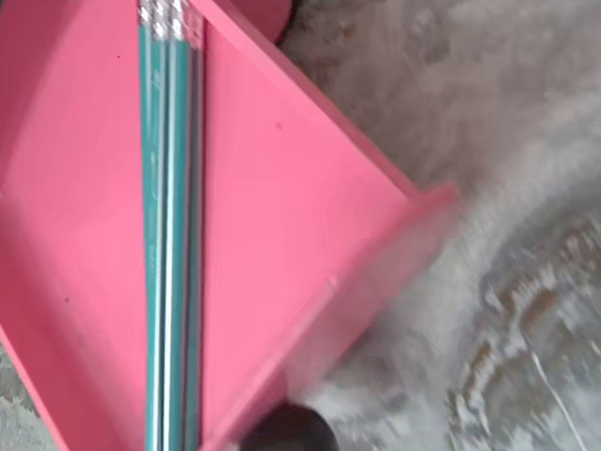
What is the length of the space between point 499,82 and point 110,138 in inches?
5.78

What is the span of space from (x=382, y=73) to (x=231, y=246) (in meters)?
0.085

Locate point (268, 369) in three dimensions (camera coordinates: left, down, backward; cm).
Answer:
(0.9, 3.5, -16.1)

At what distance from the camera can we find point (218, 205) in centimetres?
21.1

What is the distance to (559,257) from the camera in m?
0.179

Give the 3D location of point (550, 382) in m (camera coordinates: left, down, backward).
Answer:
(-0.068, 0.041, -0.177)

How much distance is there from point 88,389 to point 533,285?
6.82 inches

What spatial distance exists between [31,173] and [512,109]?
206mm

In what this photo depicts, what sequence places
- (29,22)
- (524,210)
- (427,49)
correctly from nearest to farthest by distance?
(524,210), (427,49), (29,22)

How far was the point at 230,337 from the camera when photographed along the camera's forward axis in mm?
213

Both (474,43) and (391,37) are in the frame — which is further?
(391,37)

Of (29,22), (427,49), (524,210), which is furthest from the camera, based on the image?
(29,22)

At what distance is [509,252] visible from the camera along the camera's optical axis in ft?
0.625

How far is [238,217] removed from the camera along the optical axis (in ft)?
0.678

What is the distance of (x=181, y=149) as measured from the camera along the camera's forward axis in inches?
8.14

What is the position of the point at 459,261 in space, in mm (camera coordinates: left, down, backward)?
(-50, 11, -202)

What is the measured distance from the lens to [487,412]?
7.48 inches

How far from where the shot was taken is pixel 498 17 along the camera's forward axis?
0.202 m

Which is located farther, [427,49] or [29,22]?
[29,22]

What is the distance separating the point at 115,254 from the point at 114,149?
4.0 cm

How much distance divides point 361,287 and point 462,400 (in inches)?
2.37

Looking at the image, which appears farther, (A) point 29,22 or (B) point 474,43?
(A) point 29,22

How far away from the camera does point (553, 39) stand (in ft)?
0.616
